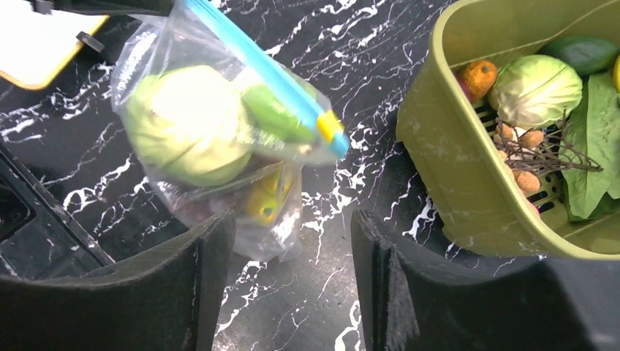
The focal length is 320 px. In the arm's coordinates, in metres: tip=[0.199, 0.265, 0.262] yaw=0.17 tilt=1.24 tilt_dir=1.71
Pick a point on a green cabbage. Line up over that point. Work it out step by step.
Green cabbage: pixel (534, 93)
Spot straight below the gripper: (285, 265)
Error right in the picture ≈ 0.300 m
Error up in the picture ≈ 0.191 m
Picture right, in the arm's axes = (cos(yaw), sin(yaw)) = (cos(0.17), sin(0.17)) = (0.986, 0.169)
Picture up, in the arm's axes = (-sin(yaw), cos(yaw)) = (-0.169, 0.986)
Move = error right * picture right + error up * picture up = 0.300 * (0.986, 0.169) + 0.191 * (-0.169, 0.986) = (0.264, 0.239) m
Target = tip + move = (0.199, 0.265) + (0.264, 0.239) = (0.463, 0.504) m
Length of the move = sqrt(0.264^2 + 0.239^2) = 0.356 m
Lined up before the move (within 0.02 m)? 0.356 >= 0.02, so no
